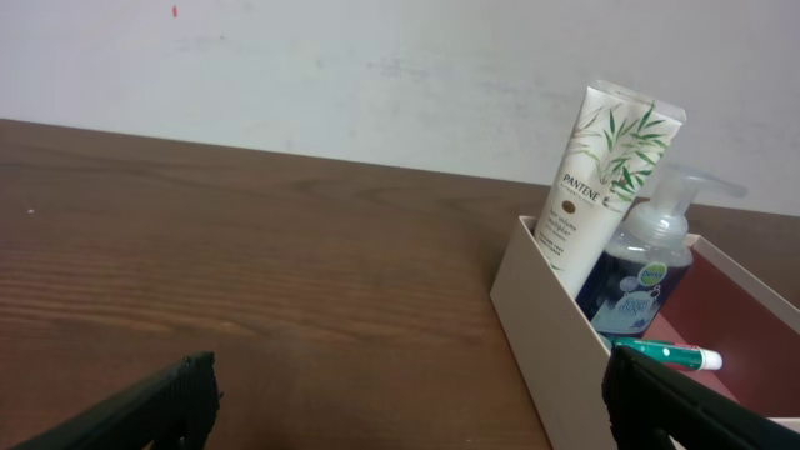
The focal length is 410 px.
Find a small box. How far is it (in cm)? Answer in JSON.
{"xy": [726, 314], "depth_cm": 34.8}
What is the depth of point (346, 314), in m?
0.344
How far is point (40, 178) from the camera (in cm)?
43.2
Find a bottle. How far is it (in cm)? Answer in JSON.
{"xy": [643, 264], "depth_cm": 31.7}
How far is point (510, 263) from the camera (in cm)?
35.7
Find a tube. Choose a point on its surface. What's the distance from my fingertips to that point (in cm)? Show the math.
Where the fingertips would meet: at (397, 369), depth ≈ 9.5 cm
Tube: at (629, 124), depth ≈ 26.1 cm
Forward = object depth - fingertip depth = 26.1 - 9.5 = 16.6 cm
Right of the fingertips ≈ 14.8 cm
Down from the fingertips ≈ -9.9 cm
Distance = √(forward² + right² + down²) = √(16.6² + 14.8² + (-9.9)²) = 24.3 cm
